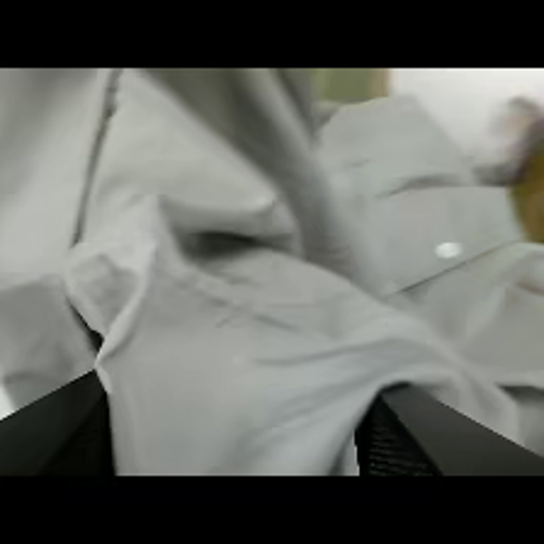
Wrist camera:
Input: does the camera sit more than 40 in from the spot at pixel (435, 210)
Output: no
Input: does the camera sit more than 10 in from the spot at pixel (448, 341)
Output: yes
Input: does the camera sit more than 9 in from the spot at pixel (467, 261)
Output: yes
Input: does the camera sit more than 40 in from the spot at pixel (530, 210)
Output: no
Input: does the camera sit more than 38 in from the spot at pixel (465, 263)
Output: no
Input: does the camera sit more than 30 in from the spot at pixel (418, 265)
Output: no
